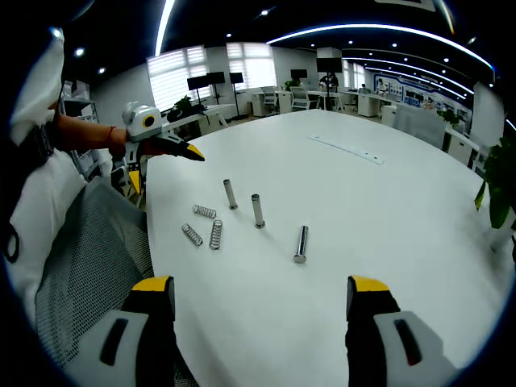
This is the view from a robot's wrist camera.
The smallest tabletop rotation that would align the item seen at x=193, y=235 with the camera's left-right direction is 40 degrees.
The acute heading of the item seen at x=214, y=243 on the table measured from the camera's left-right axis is 90 degrees.
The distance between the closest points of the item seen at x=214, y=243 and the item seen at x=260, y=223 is 0.056 meters.
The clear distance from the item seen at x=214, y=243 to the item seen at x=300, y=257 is 0.113 meters.
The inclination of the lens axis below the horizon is 36 degrees.
